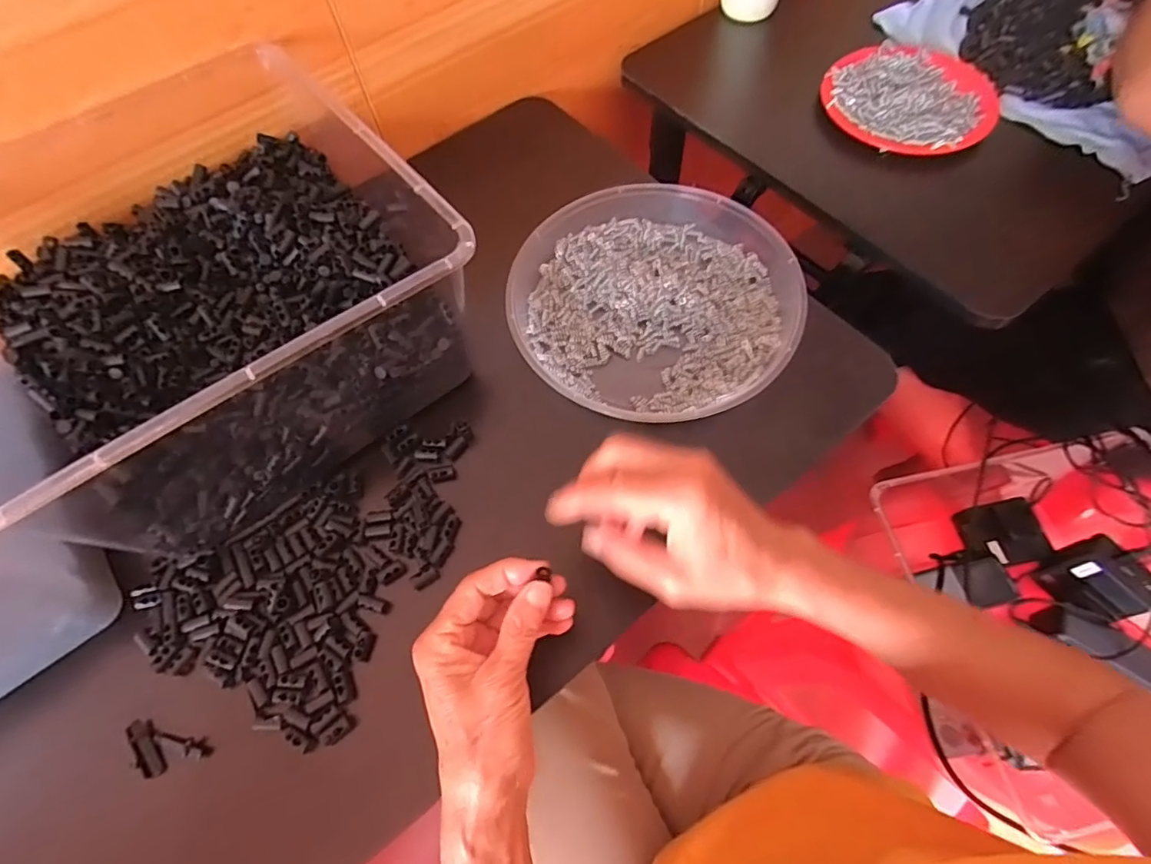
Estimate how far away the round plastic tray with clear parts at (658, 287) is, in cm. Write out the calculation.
Edge pixels: (505, 303), (808, 303)
Physical size ~ 25.1 cm
Apparent size = 808 - 505 = 303 px
Focal length ~ 540 px
Distance from the camera = focal length * physical size / apparent size = 540 * 25.1 / 303 = 44.7 cm
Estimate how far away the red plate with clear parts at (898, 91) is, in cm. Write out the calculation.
Edge pixels: (819, 86), (1000, 117)
Physical size ~ 18.7 cm
Apparent size = sqrt((1000 - 819)**2 + (117 - 86)**2) = 184 px
Distance from the camera = focal length * physical size / apparent size = 540 * 18.7 / 184 = 54.9 cm
